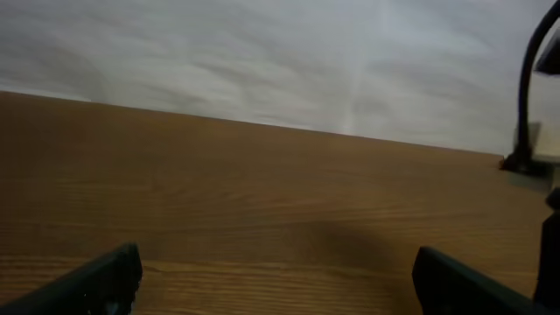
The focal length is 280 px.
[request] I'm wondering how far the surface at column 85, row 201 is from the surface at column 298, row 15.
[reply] 0.474 meters
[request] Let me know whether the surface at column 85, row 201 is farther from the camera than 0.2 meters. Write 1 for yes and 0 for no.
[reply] 1
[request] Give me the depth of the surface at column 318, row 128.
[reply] 0.667 meters
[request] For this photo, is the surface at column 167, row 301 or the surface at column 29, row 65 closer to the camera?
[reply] The surface at column 167, row 301
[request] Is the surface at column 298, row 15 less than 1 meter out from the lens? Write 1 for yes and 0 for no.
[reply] 1
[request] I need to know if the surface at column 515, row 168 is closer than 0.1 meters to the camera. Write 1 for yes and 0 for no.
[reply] 0
